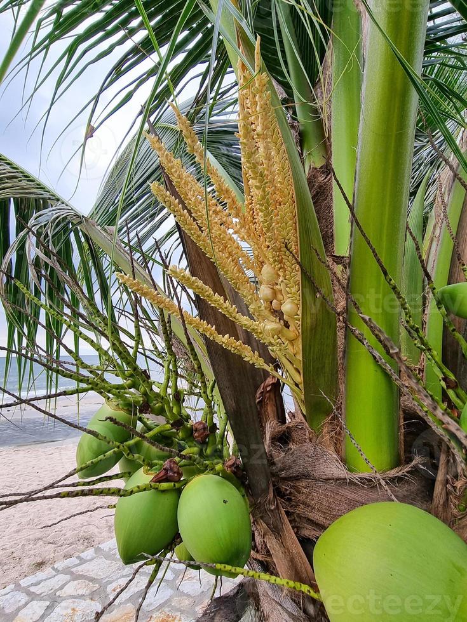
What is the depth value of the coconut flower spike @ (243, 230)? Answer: It's roughly 1255 mm from the lens.
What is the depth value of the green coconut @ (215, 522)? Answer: It's roughly 1094 mm from the lens.
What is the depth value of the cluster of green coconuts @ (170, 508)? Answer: It's roughly 1210 mm from the lens.
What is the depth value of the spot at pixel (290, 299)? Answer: It's roughly 1216 mm from the lens.
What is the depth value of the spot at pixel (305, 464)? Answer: It's roughly 1322 mm from the lens.
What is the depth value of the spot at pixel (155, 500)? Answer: It's roughly 1193 mm from the lens.
